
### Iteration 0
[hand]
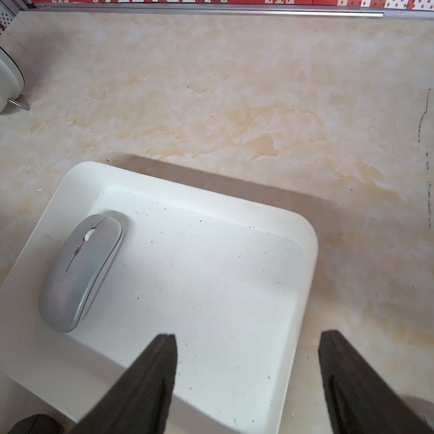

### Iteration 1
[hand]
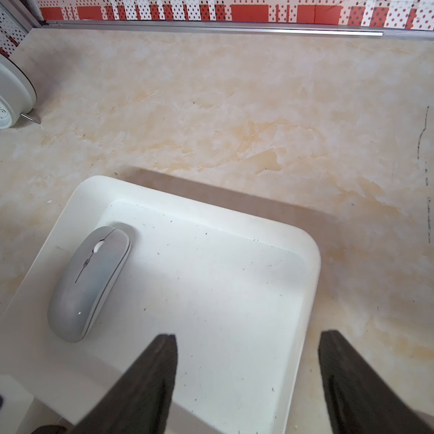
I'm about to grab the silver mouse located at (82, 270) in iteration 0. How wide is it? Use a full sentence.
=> Edge to edge, the silver mouse located at (82, 270) in iteration 0 spans 5.3 cm.
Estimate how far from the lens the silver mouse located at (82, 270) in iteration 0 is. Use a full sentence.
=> The picture puts the silver mouse located at (82, 270) in iteration 0 at a depth of 23.8 cm.
